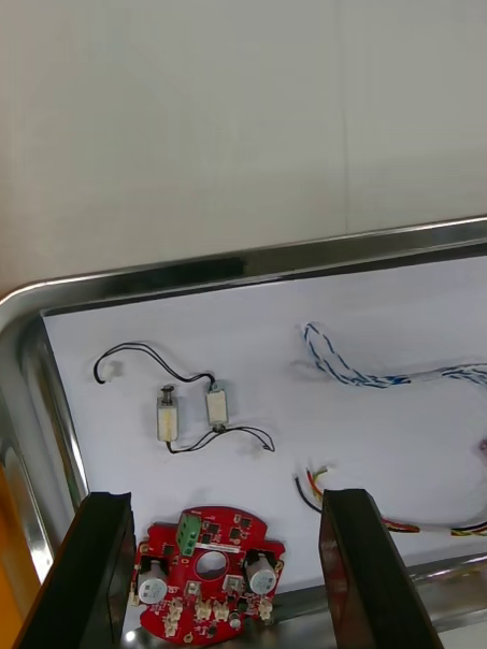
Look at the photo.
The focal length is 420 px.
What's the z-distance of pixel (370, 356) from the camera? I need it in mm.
238 mm.

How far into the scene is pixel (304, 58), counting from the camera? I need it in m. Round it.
0.19 m.

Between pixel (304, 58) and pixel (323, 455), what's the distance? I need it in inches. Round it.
8 in.

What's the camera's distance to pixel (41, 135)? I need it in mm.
179 mm.

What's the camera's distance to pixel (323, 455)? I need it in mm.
253 mm.

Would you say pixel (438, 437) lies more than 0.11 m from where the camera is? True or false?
True.

